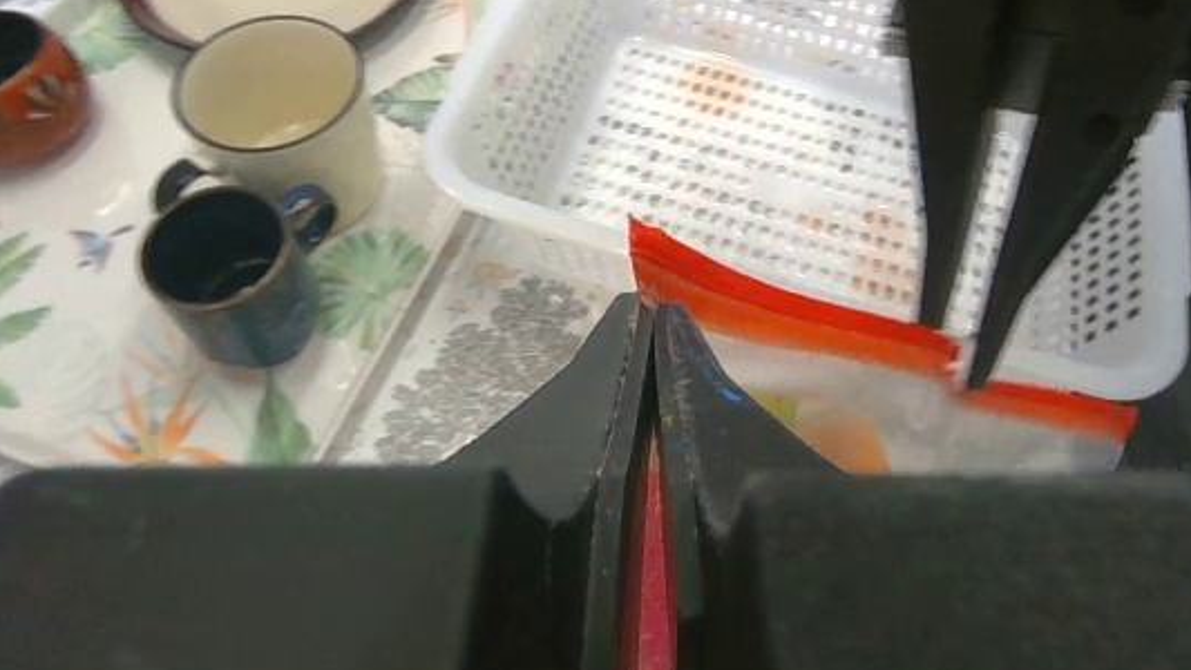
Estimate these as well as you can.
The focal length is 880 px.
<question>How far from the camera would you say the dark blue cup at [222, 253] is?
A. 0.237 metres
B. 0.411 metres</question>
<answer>B</answer>
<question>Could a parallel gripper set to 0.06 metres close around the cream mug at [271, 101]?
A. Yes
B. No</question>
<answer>B</answer>
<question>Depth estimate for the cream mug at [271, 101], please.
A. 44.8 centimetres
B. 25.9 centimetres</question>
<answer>A</answer>
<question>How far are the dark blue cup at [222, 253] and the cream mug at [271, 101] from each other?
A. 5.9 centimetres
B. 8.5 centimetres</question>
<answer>B</answer>
